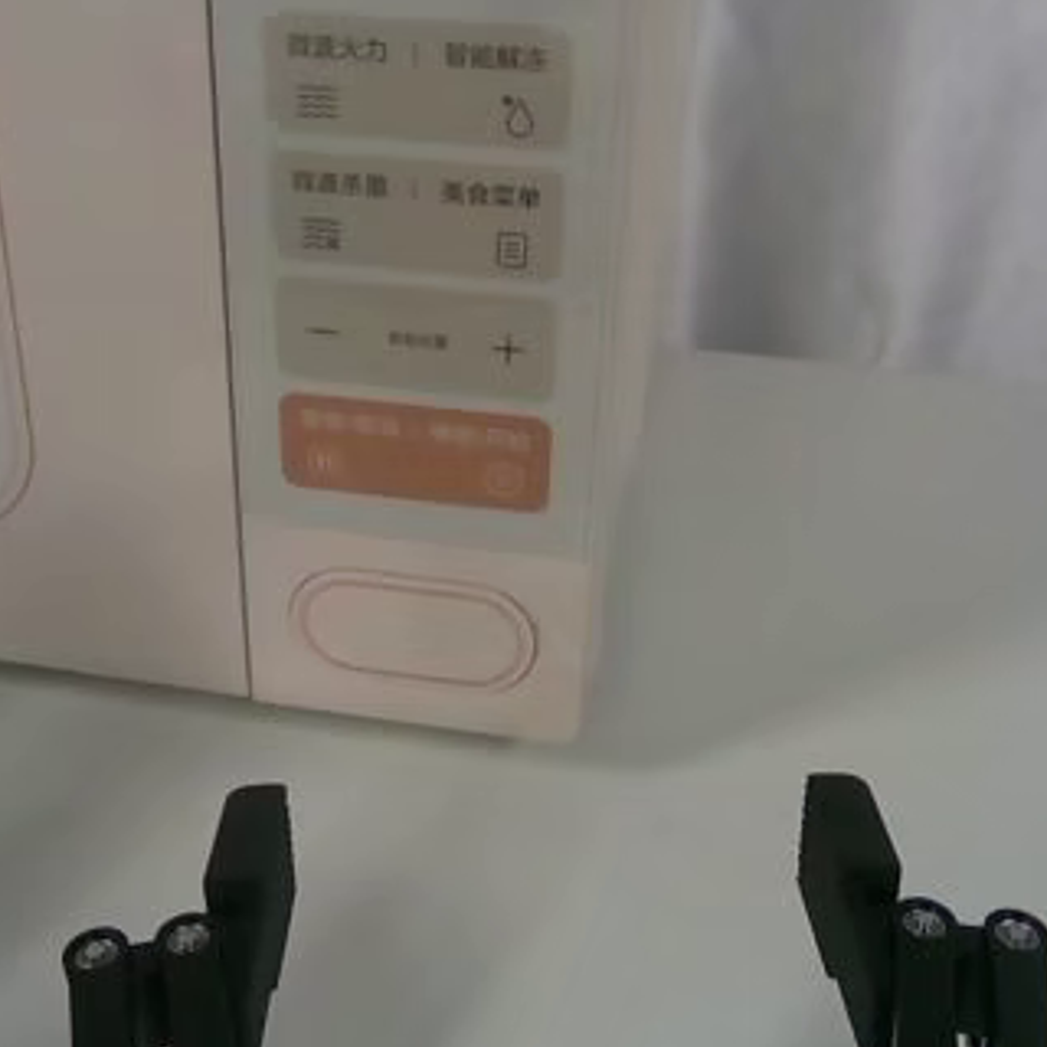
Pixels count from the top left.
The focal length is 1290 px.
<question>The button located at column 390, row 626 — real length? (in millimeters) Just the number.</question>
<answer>57</answer>
